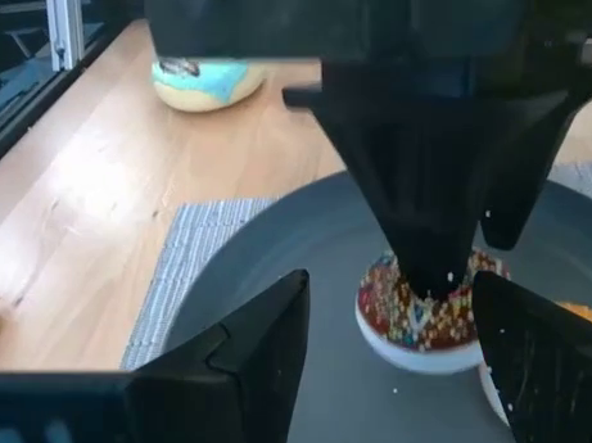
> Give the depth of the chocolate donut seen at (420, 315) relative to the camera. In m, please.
Its depth is about 0.120 metres.
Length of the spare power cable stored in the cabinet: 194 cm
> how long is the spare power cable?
194 cm
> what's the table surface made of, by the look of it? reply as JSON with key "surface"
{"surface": "light wood"}
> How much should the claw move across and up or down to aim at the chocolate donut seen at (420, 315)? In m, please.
Shift 0.009 metres right and 0.008 metres down.
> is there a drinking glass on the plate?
No, no glass there
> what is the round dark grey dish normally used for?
It's normally used for serving or holding food.
